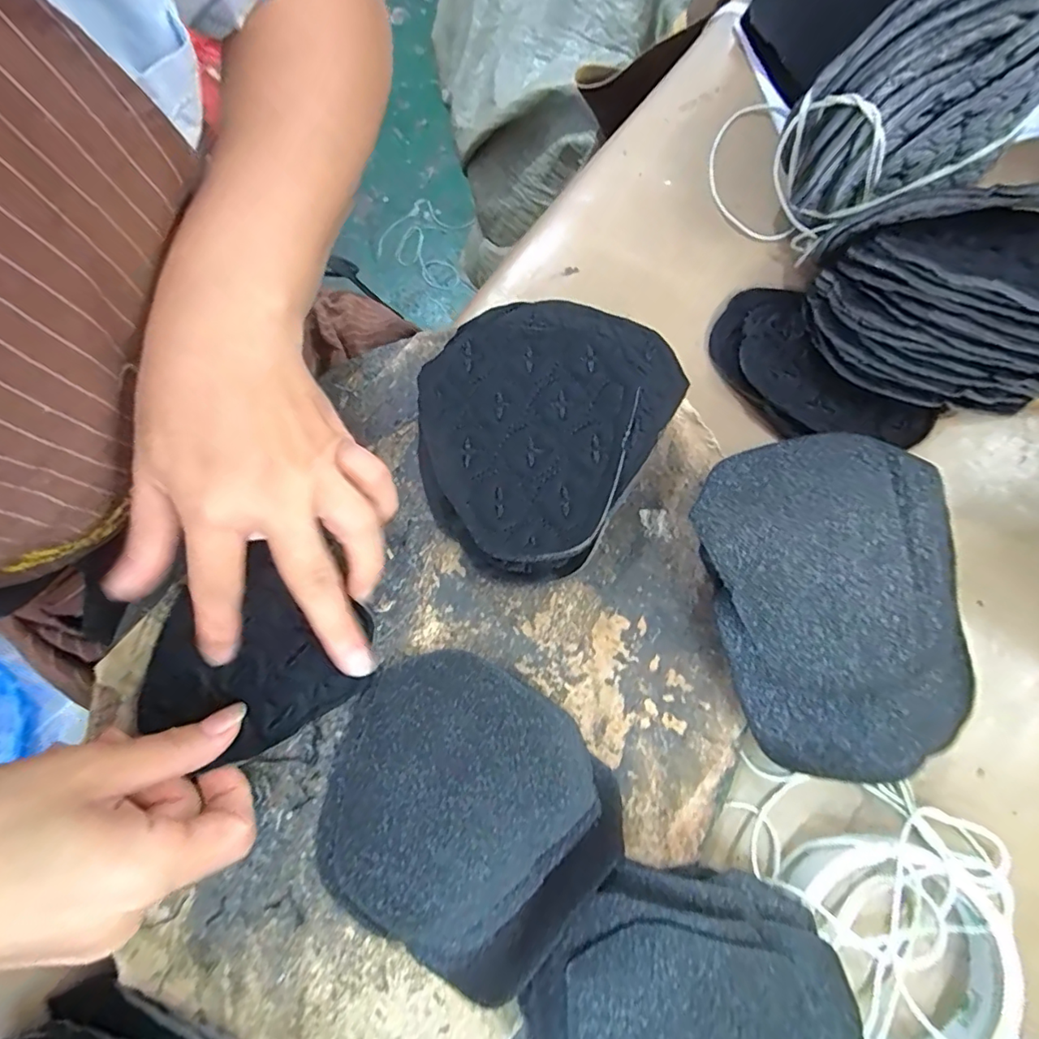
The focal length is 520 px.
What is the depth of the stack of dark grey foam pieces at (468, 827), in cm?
22.4
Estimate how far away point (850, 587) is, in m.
0.21
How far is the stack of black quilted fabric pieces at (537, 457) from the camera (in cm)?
25.1
